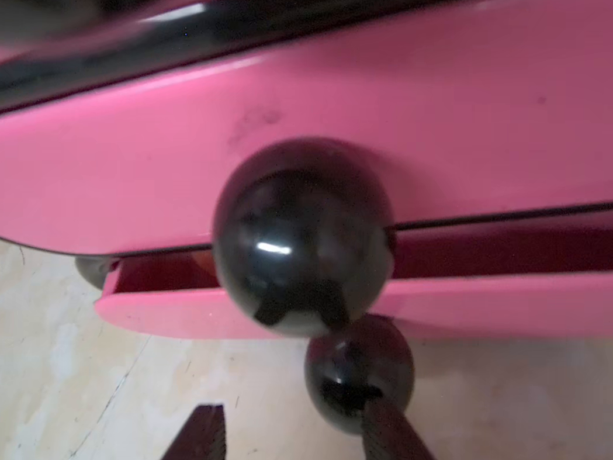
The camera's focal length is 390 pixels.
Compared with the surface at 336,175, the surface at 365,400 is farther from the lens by 4 centimeters.
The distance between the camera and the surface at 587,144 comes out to 6 centimeters.
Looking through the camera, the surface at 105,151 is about 7 centimeters away.
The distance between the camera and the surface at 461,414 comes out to 13 centimeters.
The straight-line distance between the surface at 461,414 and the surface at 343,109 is 11 centimeters.
